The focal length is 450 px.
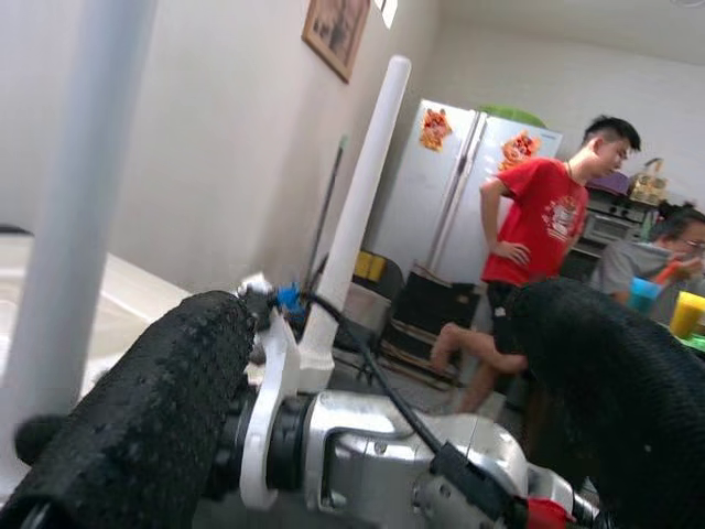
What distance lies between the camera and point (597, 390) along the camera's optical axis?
0.244ft

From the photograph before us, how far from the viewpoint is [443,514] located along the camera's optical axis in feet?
0.70

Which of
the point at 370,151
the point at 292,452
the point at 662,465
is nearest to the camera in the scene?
the point at 662,465

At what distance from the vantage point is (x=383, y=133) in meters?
0.55

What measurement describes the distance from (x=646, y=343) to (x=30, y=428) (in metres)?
0.24

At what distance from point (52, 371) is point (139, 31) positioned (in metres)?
0.15

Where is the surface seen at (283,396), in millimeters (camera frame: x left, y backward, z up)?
(42, -254, -75)

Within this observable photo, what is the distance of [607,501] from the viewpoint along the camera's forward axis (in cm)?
7.0

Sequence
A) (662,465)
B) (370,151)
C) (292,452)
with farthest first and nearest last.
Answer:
(370,151), (292,452), (662,465)

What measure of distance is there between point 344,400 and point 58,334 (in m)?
0.14

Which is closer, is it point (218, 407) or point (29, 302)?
point (218, 407)

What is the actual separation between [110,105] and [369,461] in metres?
0.21

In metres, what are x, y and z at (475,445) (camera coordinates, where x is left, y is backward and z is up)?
(-0.061, -0.230, -0.094)

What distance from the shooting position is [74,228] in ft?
0.63

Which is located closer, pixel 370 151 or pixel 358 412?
pixel 358 412

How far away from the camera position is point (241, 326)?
9.3 cm

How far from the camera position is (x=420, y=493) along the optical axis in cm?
22.0

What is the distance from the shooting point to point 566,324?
0.269ft

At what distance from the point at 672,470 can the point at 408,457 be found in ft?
0.59

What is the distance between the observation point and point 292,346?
0.28 meters

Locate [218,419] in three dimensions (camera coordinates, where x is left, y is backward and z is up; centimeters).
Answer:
(2.4, -7.6, -2.7)

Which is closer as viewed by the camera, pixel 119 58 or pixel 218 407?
pixel 218 407
